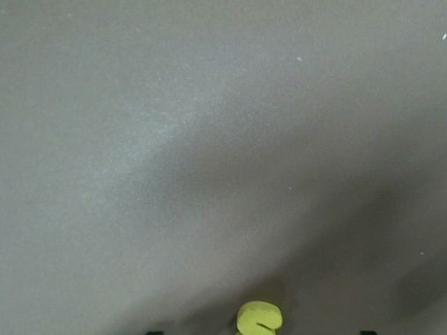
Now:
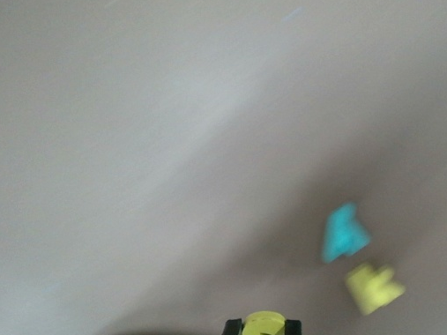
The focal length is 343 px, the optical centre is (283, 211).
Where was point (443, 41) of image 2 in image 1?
[214, 144]
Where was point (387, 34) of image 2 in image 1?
[125, 124]
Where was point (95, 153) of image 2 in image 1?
out of view
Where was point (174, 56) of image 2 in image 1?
out of view
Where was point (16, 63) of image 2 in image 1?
out of view
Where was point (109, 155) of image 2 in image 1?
out of view
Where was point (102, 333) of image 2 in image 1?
out of view
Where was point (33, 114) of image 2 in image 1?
out of view
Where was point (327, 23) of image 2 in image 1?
[26, 96]
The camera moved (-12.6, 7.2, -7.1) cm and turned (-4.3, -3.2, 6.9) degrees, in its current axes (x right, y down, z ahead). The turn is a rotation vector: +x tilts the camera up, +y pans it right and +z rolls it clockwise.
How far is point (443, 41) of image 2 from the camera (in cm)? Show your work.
In image 1: (214, 144)
Lens distortion: small
Corrected for the turn = (214, 144) rotated by (4.3, 3.2, -6.9) degrees = (224, 125)
Parallax in x = 224 - 443 = -219 px
Pixels from centre = 224 - 283 = -59 px
Depth = (focal length · move right - pixels from centre · move ahead) / parallax = (343 · (-12.6) - (-59) · (-7.1)) / (-219) = (-4321.8 - 418.9) / (-219) = -4740.7 / (-219) = 21.6 cm
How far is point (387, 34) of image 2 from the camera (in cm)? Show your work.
In image 1: (125, 124)
Lens distortion: small
Corrected for the turn = (125, 124) rotated by (4.3, 3.2, -6.9) degrees = (134, 117)
Parallax in x = 134 - 387 = -253 px
Pixels from centre = 134 - 283 = -149 px
Depth = (focal length · move right - pixels from centre · move ahead) / parallax = (343 · (-12.6) - (-149) · (-7.1)) / (-253) = (-4321.8 - 1057.9) / (-253) = -5379.7 / (-253) = 21.3 cm
